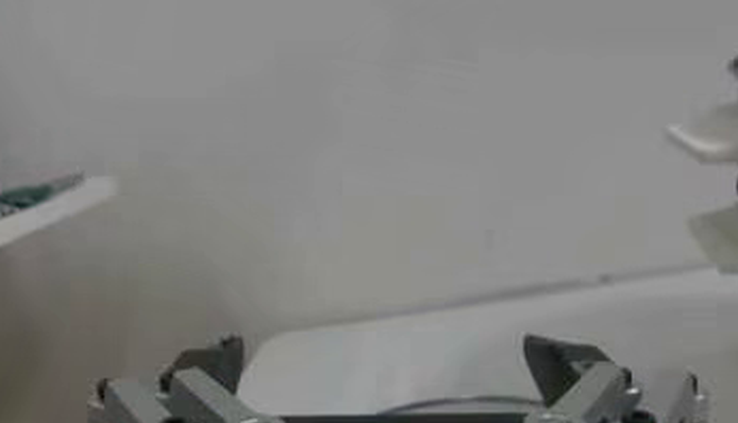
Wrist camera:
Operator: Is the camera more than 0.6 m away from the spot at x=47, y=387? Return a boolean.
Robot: true
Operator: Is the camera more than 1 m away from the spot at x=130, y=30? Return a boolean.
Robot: false
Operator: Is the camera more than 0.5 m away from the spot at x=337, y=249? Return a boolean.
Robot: true
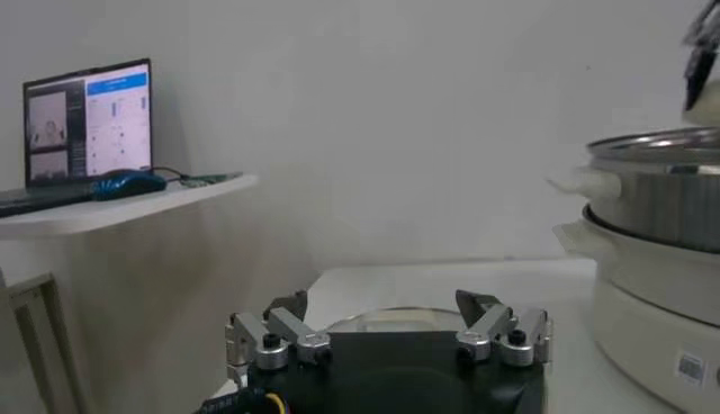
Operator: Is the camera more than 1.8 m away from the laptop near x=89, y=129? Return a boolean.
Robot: false
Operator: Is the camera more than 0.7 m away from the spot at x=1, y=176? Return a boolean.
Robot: true
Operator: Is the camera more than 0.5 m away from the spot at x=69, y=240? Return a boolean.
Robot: true
